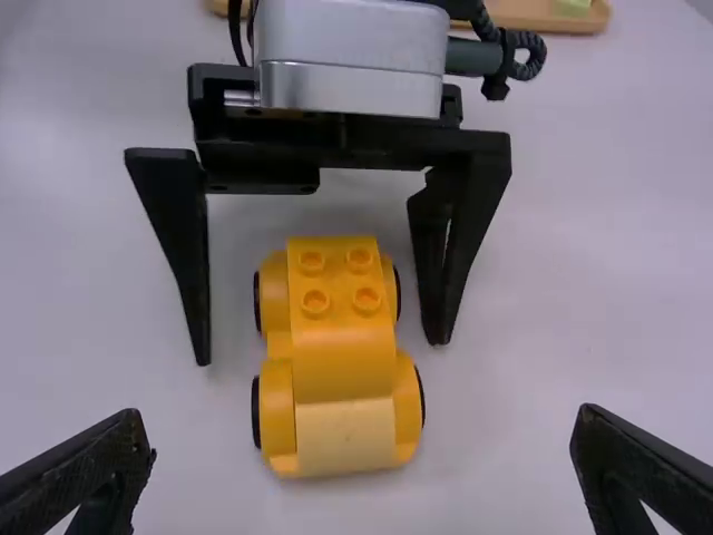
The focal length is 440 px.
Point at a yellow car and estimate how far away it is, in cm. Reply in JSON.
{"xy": [341, 367], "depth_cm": 13.9}
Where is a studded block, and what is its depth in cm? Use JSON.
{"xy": [314, 300], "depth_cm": 15.0}
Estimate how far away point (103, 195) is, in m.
0.241
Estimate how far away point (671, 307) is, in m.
0.223
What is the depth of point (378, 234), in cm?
23.8
